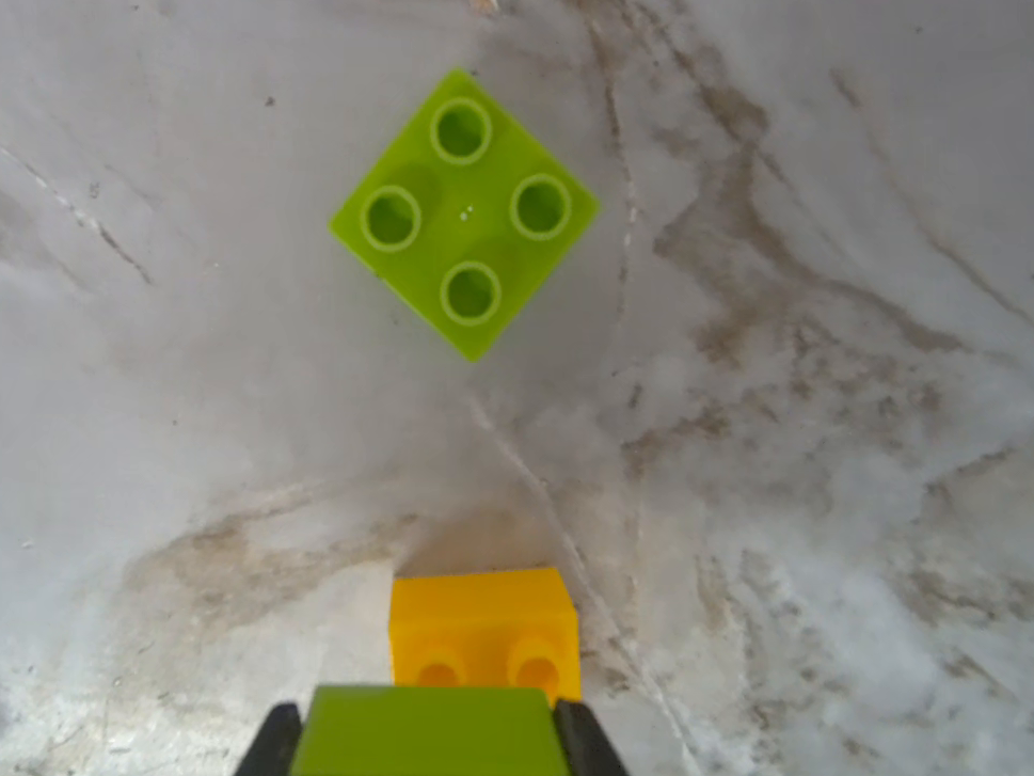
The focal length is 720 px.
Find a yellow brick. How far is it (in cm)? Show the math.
Pixel: (478, 628)
Edge pixels: (391, 644), (577, 633)
Apparent size = √((577 − 391)² + (644 − 633)²) = 186 px
Real size ≈ 3.1 cm
Depth = focal length × real size / apparent size = 720 × 3.1 / 186 = 12.0 cm
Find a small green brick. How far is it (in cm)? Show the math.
Pixel: (463, 215)
Edge pixels: (395, 291), (534, 138)
Apparent size = √((534 − 395)² + (291 − 138)²) = 207 px
Real size ≈ 3.1 cm
Depth = focal length × real size / apparent size = 720 × 3.1 / 207 = 10.8 cm
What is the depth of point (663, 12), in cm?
13.0
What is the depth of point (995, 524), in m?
0.138
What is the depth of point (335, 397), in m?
0.134
